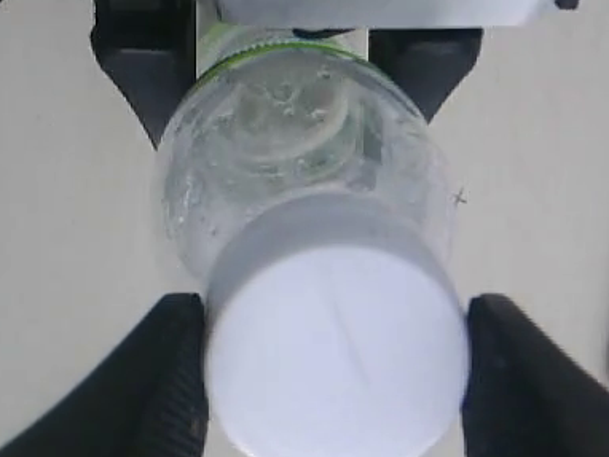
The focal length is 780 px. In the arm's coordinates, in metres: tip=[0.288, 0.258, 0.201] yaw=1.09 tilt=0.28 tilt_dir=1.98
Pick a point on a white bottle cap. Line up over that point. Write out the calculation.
White bottle cap: pixel (333, 359)
Spot straight below the gripper: (228, 140)
Offset right in the picture ~ -0.004 m
Offset up in the picture ~ 0.008 m, after correcting for the viewing angle (in raw pixels, the point is below the landing spot)
Picture right, in the arm's axes = (cos(yaw), sin(yaw)) = (cos(1.09), sin(1.09)) = (0.462, 0.887)
Picture up, in the arm's axes = (-sin(yaw), cos(yaw)) = (-0.887, 0.462)
Move = offset right * picture right + offset up * picture up = -0.004 * (0.462, 0.887) + 0.008 * (-0.887, 0.462) = (-0.009, 0.000) m
Target = tip + move = (0.288, 0.258) + (-0.009, 0.000) = (0.279, 0.258) m
Length of the move = sqrt((-0.009)**2 + 0.000**2) = 0.009 m
Lined up to begin with (within 0.02 m)? 0.009 < 0.02, so yes
